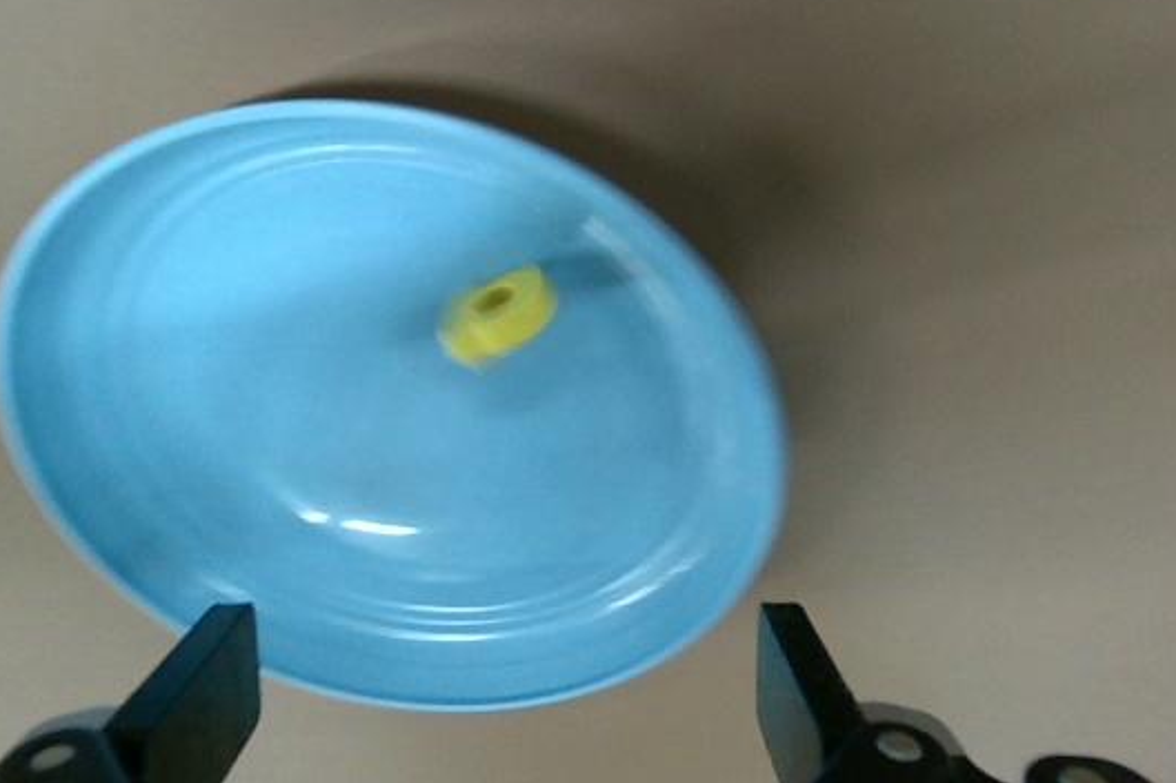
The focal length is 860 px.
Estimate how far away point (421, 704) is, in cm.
26.8
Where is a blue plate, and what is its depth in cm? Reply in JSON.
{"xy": [243, 419], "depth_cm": 24.0}
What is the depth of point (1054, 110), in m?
0.18
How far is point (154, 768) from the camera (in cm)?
11.3
